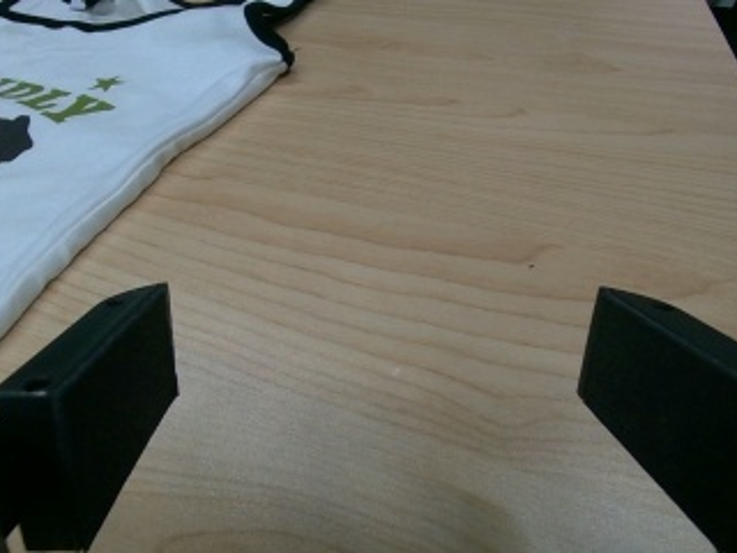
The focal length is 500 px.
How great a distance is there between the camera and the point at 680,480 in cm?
7.7

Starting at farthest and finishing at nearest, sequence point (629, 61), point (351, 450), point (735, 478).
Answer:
point (629, 61), point (351, 450), point (735, 478)

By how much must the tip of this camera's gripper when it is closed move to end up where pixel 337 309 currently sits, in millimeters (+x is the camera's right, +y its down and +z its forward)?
(-10, 4, 44)

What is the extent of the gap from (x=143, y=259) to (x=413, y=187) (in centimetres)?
10.6

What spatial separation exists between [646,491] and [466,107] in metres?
0.18

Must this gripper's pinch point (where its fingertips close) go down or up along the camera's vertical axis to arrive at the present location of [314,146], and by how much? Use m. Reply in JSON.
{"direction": "up", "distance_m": 0.064}

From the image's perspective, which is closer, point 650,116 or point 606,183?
point 606,183

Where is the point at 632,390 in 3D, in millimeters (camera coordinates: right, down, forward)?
(44, 19, 86)

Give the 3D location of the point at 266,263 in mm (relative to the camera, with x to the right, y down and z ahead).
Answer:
(-35, -4, 170)

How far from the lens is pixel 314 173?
0.21m

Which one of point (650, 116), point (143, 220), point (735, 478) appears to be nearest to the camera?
point (735, 478)

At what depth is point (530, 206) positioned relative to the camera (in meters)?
0.20

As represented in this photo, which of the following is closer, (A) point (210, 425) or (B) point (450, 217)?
(A) point (210, 425)

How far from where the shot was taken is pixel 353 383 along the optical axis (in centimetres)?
13.8

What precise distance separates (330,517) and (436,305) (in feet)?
0.23

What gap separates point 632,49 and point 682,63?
28mm

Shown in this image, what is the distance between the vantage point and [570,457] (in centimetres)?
12.6

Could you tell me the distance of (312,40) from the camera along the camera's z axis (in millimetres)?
305

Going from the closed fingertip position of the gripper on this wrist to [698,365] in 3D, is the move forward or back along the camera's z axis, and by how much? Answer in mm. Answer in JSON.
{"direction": "back", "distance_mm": 39}

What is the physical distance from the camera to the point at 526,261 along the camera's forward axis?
0.572ft

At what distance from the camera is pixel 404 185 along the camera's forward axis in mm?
203

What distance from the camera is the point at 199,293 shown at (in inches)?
6.27

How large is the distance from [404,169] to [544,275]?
74mm

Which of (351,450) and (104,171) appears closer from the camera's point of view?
(351,450)

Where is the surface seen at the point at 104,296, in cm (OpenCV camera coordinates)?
(-8.6, 0.6, 15.7)

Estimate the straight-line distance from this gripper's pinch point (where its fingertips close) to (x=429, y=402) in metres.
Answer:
0.04

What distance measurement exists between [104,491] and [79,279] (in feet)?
0.38
